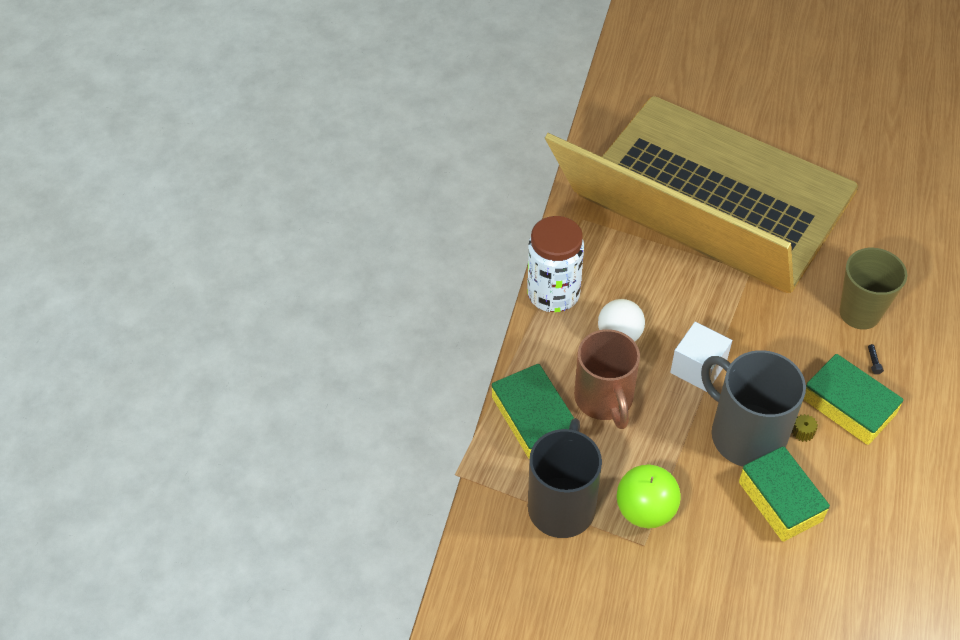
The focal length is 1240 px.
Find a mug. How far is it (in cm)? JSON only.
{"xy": [606, 362], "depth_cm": 148.8}
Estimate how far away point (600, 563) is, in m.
1.360
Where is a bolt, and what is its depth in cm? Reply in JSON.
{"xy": [875, 361], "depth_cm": 150.1}
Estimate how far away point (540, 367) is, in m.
1.475
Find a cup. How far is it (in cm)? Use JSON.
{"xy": [874, 278], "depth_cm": 153.7}
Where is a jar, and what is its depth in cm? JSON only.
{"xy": [555, 264], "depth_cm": 147.9}
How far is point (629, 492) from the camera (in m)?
1.346
